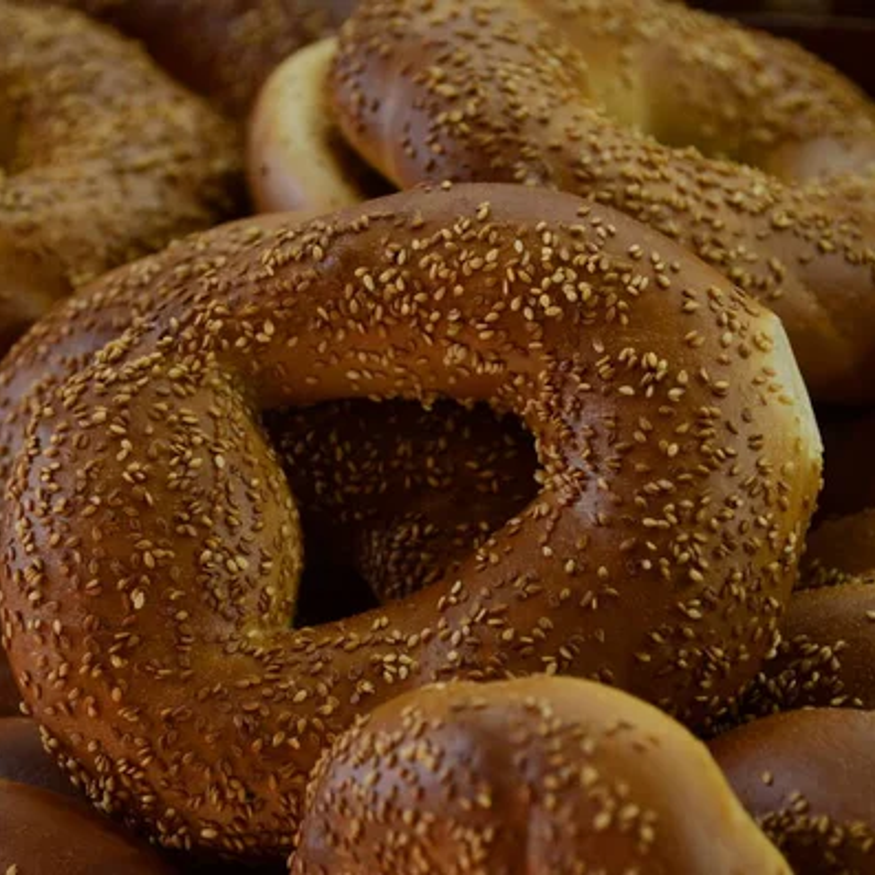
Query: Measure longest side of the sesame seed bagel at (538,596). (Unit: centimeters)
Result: 14.0 centimetres
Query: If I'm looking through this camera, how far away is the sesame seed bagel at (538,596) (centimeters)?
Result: 37.3 centimetres
